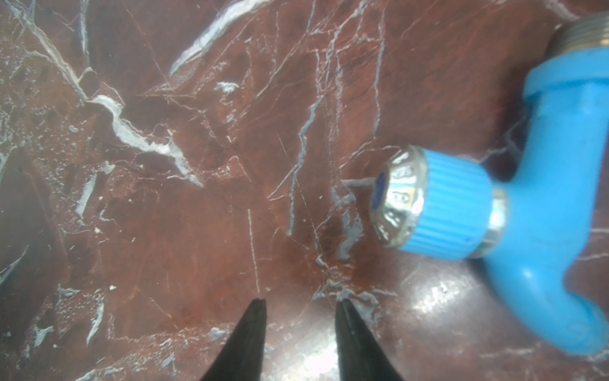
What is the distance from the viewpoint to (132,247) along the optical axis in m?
0.15

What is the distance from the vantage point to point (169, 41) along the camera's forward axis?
0.14m

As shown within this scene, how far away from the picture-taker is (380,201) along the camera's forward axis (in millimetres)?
81

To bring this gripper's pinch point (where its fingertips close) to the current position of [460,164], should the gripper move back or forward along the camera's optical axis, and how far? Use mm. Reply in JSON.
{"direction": "back", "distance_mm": 22}

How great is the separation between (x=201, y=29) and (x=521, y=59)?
6.82 inches

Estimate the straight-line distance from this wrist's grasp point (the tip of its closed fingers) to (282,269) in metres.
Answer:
0.03

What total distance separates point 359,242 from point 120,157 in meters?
0.17

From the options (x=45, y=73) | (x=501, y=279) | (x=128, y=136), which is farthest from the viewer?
(x=45, y=73)

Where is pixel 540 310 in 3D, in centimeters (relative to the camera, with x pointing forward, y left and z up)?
(7.7, -8.7, -4.1)

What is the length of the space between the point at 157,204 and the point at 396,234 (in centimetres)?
14.7

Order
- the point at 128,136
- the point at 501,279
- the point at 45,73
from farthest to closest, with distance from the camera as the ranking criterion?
1. the point at 45,73
2. the point at 128,136
3. the point at 501,279

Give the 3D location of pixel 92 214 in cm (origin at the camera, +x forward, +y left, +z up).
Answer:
(15.9, 15.4, -1.9)

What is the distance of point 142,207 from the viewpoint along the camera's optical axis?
14.7cm

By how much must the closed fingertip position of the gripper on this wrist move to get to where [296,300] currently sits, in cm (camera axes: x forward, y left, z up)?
(2.4, 0.2, -0.8)

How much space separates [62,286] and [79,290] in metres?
0.02

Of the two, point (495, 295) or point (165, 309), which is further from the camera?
point (165, 309)

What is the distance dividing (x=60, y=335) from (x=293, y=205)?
0.686 feet

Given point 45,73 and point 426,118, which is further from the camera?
point 45,73

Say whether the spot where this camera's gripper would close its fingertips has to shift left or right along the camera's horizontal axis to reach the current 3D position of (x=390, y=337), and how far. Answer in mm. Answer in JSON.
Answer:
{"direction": "right", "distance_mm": 45}

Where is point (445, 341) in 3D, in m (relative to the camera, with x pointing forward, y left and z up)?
(0.101, -0.069, -0.067)

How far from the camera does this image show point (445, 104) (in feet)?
0.34

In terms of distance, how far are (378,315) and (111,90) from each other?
0.22 m

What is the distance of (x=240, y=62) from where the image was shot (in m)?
0.13

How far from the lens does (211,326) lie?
0.434ft

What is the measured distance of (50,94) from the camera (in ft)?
0.57

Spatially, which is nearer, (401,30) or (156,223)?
(401,30)

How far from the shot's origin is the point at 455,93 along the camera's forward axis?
10.2 cm
